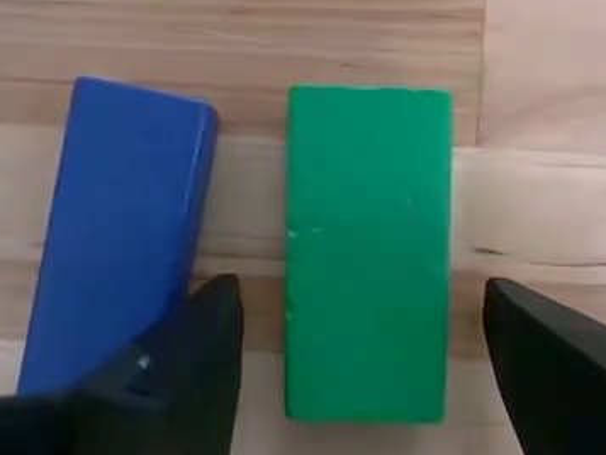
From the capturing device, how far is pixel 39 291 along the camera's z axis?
0.100 meters

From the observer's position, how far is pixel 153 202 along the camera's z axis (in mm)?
98

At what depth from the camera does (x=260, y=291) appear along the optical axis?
11.2cm

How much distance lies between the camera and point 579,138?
0.356 feet

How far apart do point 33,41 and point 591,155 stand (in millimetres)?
114

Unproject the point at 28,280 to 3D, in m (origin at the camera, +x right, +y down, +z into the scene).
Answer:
(-0.054, 0.011, 0.113)

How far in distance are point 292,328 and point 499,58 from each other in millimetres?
67

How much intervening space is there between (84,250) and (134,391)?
0.040 meters

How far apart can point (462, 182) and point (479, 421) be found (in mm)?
49

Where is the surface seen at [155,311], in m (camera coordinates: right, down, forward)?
(-0.026, 0.015, 0.098)

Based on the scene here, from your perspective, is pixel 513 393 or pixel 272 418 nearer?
pixel 513 393

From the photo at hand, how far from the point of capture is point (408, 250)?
0.096 m

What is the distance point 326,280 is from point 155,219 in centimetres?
3.2

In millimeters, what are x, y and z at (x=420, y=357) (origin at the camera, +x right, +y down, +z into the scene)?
(21, 23, 97)

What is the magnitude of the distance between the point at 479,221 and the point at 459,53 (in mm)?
34

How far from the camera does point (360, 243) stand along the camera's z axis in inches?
3.78

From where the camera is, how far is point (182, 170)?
0.098m

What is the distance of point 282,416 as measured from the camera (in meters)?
0.114

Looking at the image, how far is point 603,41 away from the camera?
107 millimetres
